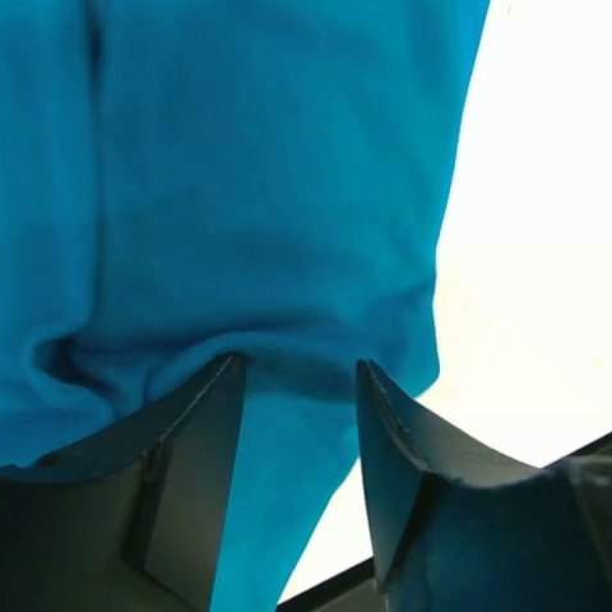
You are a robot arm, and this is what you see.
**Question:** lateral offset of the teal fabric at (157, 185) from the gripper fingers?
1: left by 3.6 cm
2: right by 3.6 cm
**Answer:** 1

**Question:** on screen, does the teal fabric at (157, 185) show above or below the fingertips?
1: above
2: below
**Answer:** 1

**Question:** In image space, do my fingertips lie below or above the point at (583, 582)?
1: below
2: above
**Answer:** 2

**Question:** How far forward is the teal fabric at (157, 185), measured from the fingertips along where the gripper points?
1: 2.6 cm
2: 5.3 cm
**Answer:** 1

